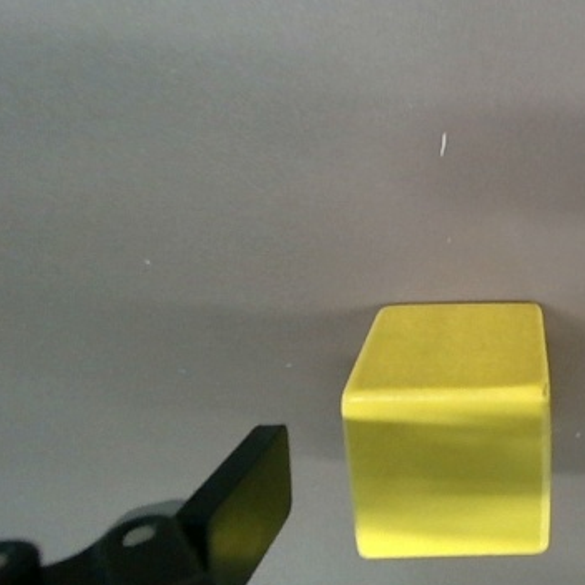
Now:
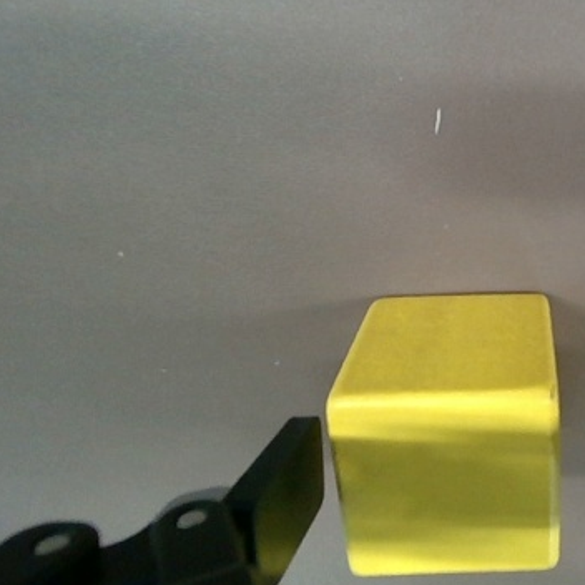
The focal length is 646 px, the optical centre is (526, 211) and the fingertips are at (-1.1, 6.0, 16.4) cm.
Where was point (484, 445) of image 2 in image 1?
[481, 438]
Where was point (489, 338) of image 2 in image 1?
[487, 342]
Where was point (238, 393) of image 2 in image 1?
[253, 391]
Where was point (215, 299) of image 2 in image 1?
[233, 305]
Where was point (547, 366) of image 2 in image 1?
[540, 367]
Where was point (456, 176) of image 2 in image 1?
[459, 194]
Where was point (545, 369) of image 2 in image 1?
[538, 370]
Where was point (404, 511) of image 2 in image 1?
[407, 498]
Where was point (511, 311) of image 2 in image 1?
[507, 318]
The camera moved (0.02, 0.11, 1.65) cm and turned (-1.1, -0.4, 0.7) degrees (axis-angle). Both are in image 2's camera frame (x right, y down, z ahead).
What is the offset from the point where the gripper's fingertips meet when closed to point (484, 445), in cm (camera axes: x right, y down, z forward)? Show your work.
Same point in image 1: (481, 438)
Lens distortion: small
Corrected for the turn = (481, 438) rotated by (1.1, 0.4, -0.7) degrees = (488, 425)
Shift in y = 425 − 445 = -20 px
Pixels from centre = 425 − 211 = 214 px
Depth = (focal length × move down − pixels from centre × move ahead) / shift = (646 × 0.11 − 214 × 1.65) / (-20) = (71.06 − 353.1) / (-20) = -282.04 / (-20) = 14.1 cm
Right of the camera = (x − centre x) × depth / focal length = (484 − 526) × 14.1 / 646 = -0.9 cm
Down from the camera = (y − centre y) × depth / focal length = (445 − 211) × 14.1 / 646 = 5.1 cm
From the fingertips = (right, down, depth) − fingertips = (-0.9, 5.1, 14.1) − (-1.1, 6.0, 16.4) = (0.2, -0.9, -2.3) cm
Would closing now pinch that exact spot? maybe
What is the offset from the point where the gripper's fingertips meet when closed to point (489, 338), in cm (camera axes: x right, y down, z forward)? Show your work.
Same point in image 1: (487, 342)
Lens distortion: small
Corrected for the turn = (487, 342) rotated by (1.1, 0.4, -0.7) degrees = (493, 330)
Shift in y = 330 − 338 = -8 px, too small to triangulate
Depth ≈ 16.0 cm
Right of the camera = (x − centre x) × depth / focal length = (489 − 526) × 16.0 / 646 = -0.9 cm
Down from the camera = (y − centre y) × depth / focal length = (338 − 211) × 16.0 / 646 = 3.1 cm
From the fingertips = (right, down, depth) − fingertips = (-0.9, 3.1, 16.0) − (-1.1, 6.0, 16.4) = (0.2, -2.9, -0.4) cm
Would closing now pinch that exact spot? no
